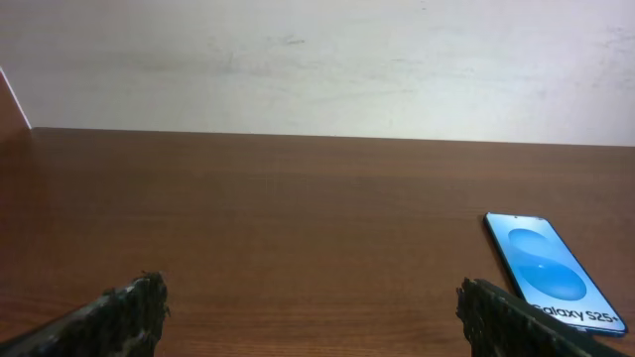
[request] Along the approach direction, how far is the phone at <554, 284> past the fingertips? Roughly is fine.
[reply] 17 cm
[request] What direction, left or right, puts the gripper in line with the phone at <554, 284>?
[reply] right
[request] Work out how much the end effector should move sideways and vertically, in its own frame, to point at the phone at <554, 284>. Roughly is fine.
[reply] 23 cm right and 16 cm down
